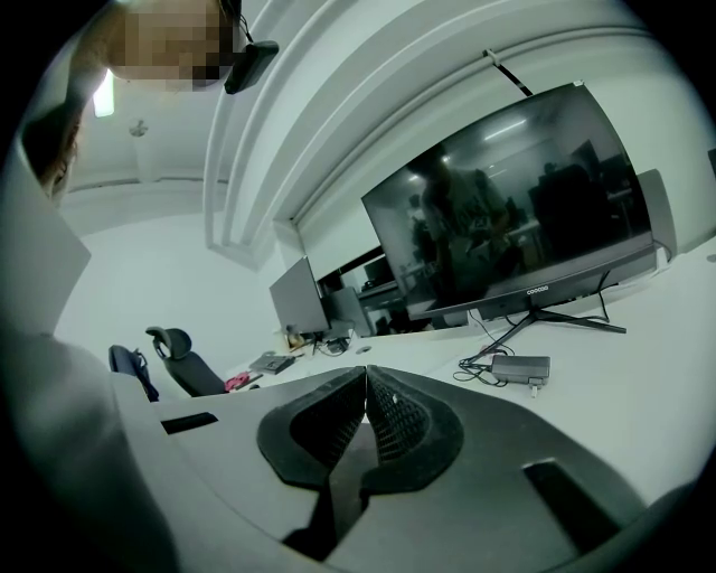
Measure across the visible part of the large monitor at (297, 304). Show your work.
Physical size ~ 35.9 cm
Edge pixels: (287, 271), (307, 333)
Size in pixels = sqrt((307 - 287)**2 + (333 - 271)**2) = 65 px
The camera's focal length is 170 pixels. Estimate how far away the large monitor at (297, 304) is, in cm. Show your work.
Distance from the camera = focal length * physical size / size in pixels = 170 * 35.9 / 65 = 93.9 cm
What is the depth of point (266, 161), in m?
0.895
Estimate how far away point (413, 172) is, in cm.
32.9
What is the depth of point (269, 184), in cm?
107.6
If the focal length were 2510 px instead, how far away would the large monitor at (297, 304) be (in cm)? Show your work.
Distance from the camera = focal length * physical size / size in pixels = 2510 * 35.9 / 65 = 1386.3 cm
